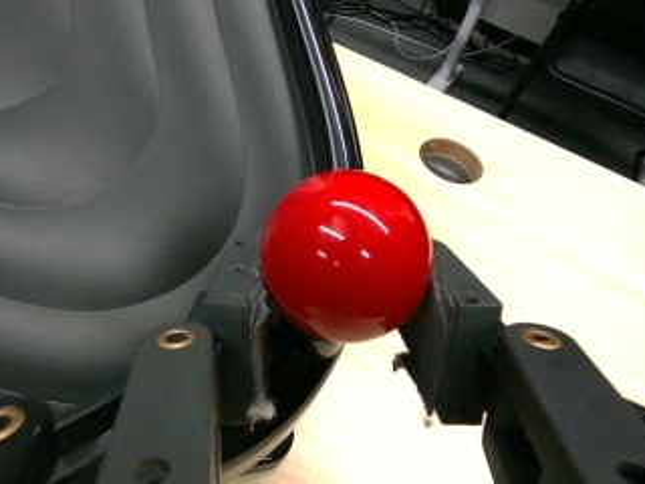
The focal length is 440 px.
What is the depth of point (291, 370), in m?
0.097
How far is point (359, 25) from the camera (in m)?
1.765
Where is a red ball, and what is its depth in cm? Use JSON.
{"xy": [345, 238], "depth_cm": 8.0}
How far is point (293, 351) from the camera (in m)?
0.098
